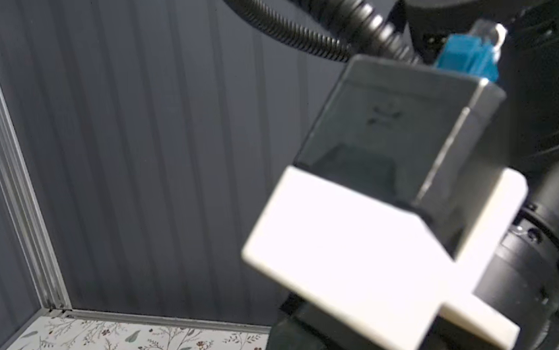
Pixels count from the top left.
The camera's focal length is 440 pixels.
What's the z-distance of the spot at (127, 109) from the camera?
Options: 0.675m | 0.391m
0.675m
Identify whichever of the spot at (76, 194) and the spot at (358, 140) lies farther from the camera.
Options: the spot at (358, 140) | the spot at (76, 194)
the spot at (76, 194)
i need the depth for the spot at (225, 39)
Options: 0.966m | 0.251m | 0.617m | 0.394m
0.617m
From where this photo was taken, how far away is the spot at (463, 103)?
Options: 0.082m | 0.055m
0.082m
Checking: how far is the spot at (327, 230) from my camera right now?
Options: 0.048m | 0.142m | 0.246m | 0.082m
0.082m
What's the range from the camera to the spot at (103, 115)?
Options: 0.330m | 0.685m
0.685m
